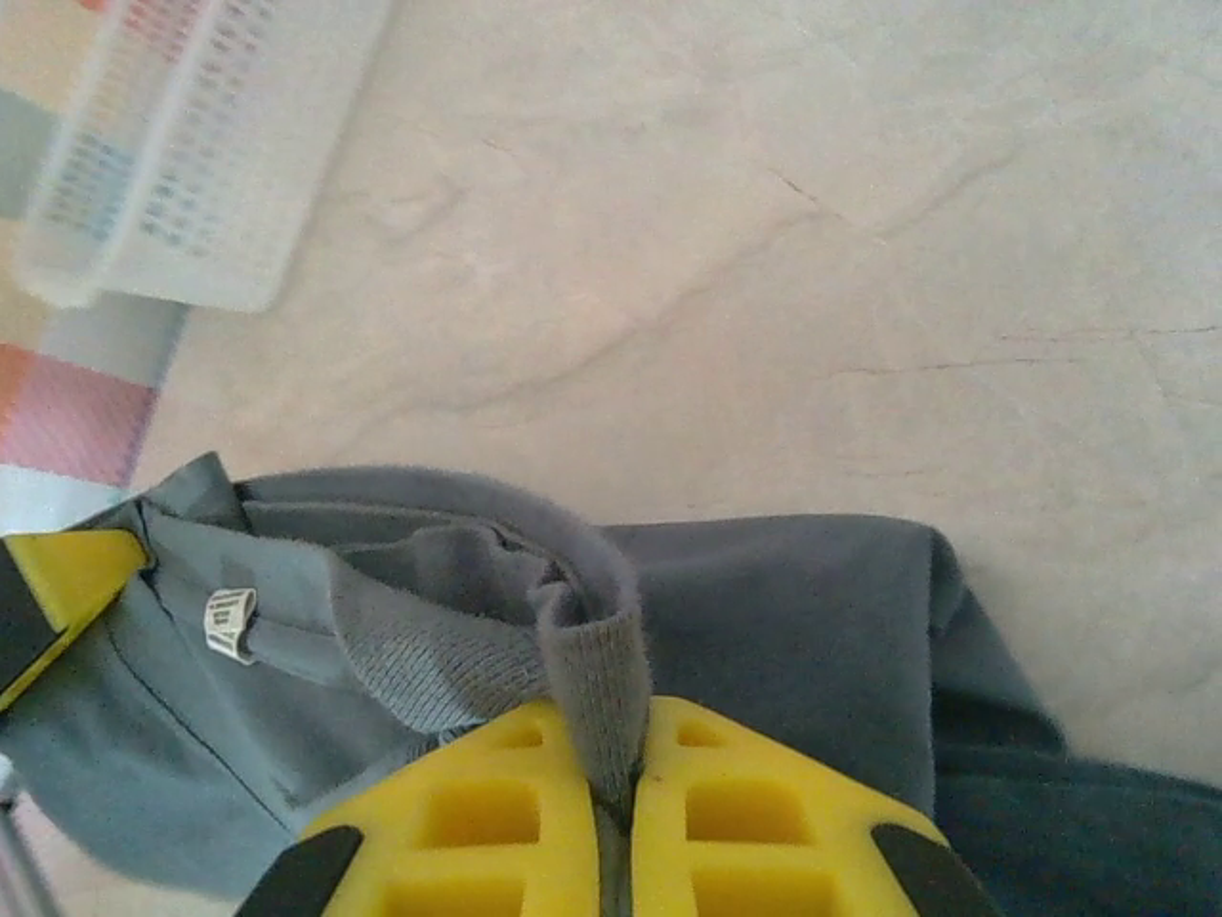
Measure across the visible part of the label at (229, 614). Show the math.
Real size: about 1.7 cm
Opposite edges: (227, 655), (231, 588)
Size in pixels = sqrt((231 - 227)^2 + (655 - 588)^2) = 67 px
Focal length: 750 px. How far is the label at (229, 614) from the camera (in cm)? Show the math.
Depth = focal length * real size / size in pixels = 750 * 1.7 / 67 = 19.0 cm
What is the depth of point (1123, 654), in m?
0.168
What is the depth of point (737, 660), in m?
0.188
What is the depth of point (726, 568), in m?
0.202
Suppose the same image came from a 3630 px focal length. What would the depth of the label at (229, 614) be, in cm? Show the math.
Depth = focal length * real size / size in pixels = 3630 * 1.7 / 67 = 92.1 cm
